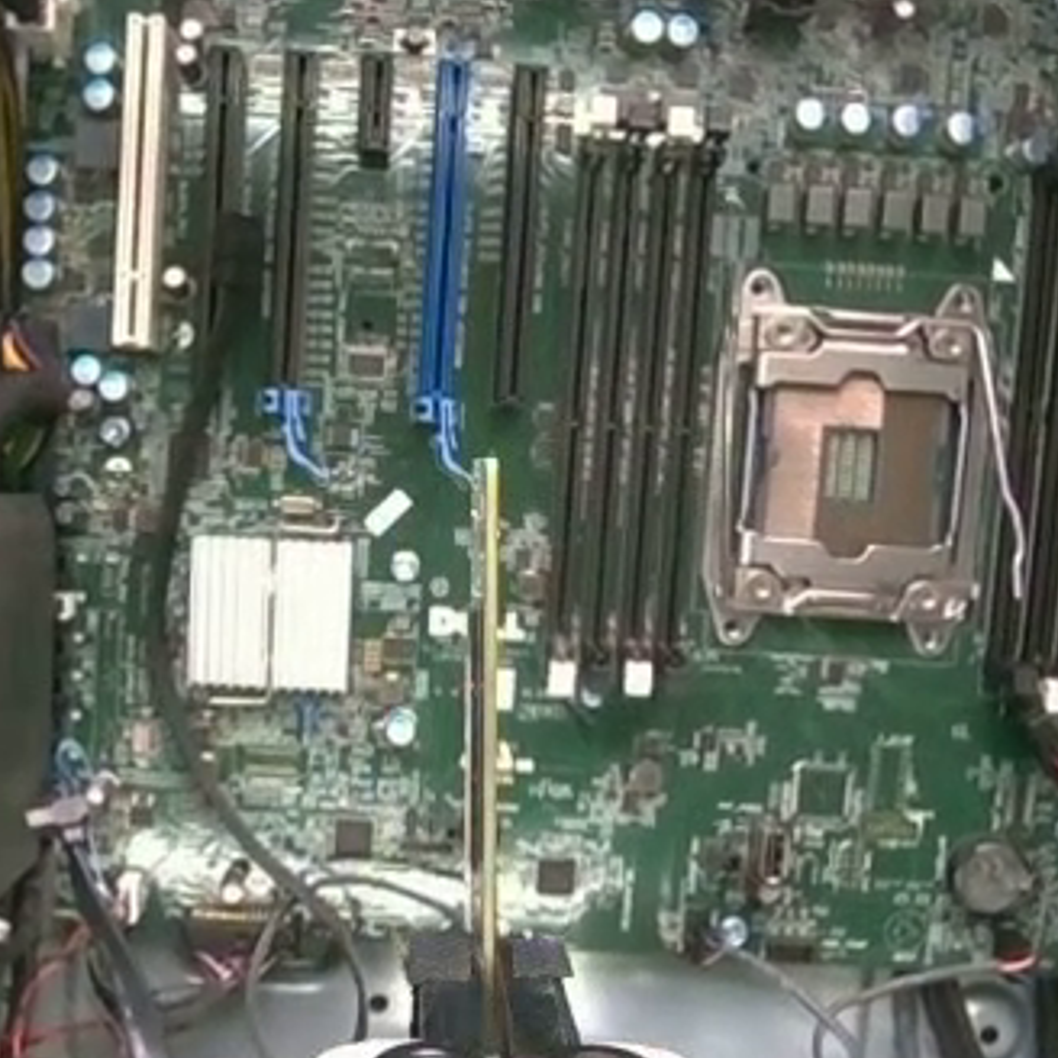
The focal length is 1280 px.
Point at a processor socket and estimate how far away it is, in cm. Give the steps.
Pixel: (849, 475)
Edge pixels: (839, 617), (856, 314)
Apparent span = sqrt((856 - 839)^2 + (617 - 314)^2) = 303 px
Actual span ≈ 8.3 cm
Depth = focal length * actual span / apparent span = 1280 * 8.3 / 303 = 35.1 cm
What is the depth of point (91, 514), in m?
0.352
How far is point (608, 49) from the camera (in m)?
0.341
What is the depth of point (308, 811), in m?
0.360
